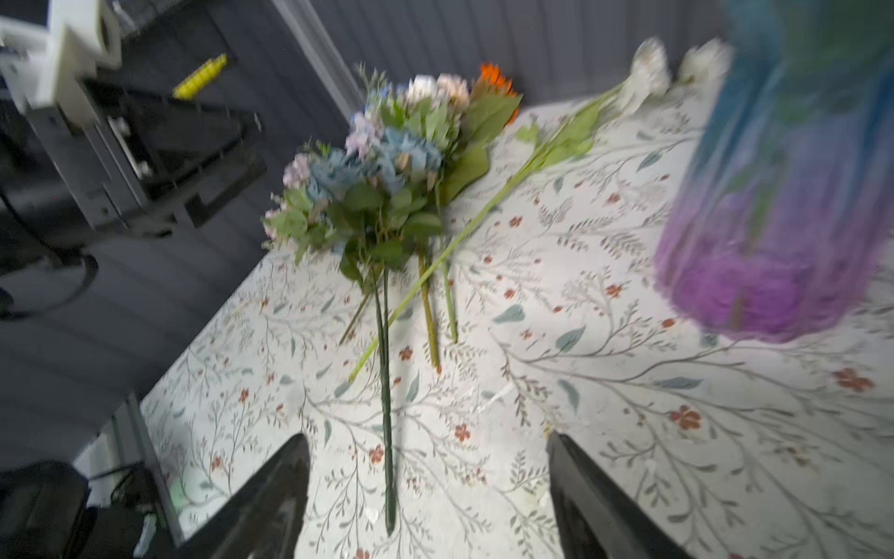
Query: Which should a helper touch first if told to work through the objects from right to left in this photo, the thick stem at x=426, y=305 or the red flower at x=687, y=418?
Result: the red flower
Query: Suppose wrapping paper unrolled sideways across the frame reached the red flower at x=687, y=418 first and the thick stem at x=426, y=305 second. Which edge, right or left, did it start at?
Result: right
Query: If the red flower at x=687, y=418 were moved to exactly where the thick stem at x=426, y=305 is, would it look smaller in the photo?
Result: yes
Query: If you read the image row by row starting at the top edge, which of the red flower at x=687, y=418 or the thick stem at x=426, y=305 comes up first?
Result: the thick stem
